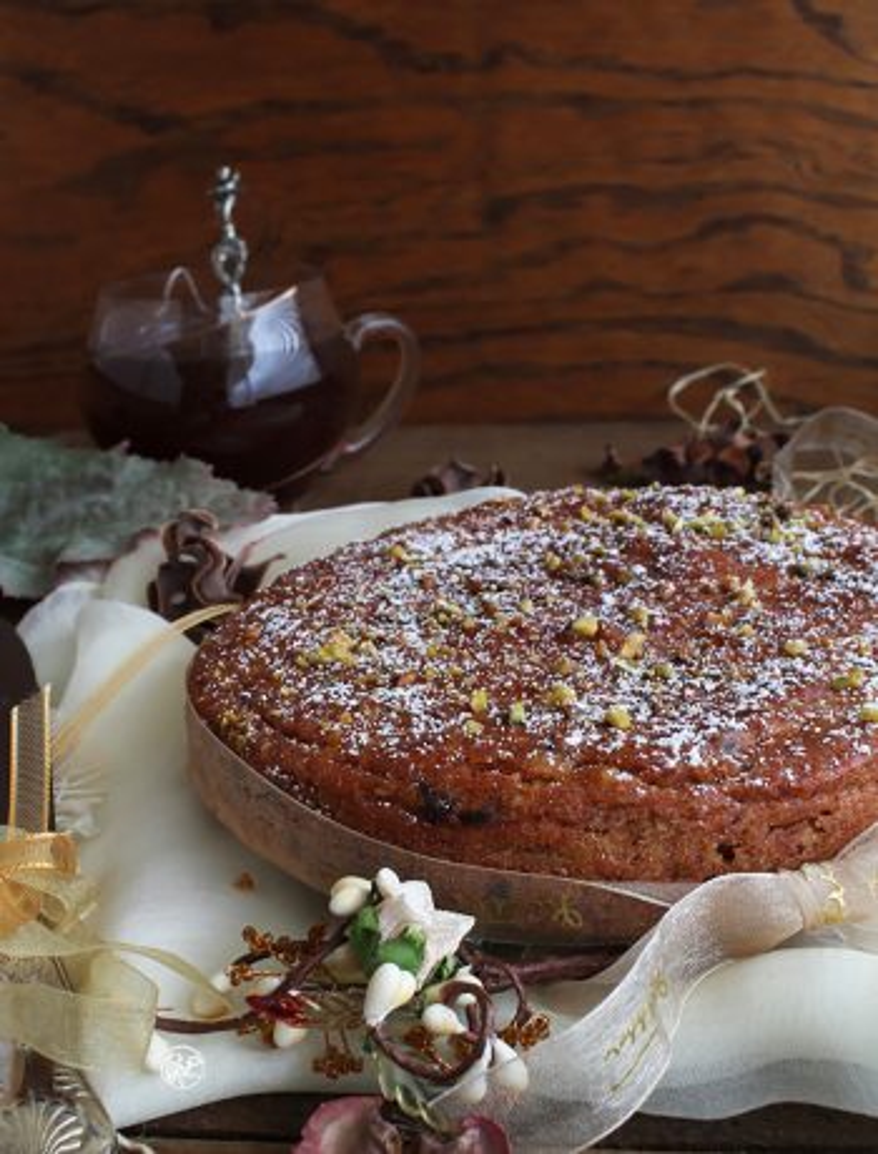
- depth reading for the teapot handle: 39.2 inches
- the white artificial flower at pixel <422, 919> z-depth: 24.5 inches
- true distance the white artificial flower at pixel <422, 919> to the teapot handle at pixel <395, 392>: 16.0 inches
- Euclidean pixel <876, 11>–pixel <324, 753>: 17.7 inches
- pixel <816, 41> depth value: 38.6 inches
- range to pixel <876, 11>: 38.2 inches
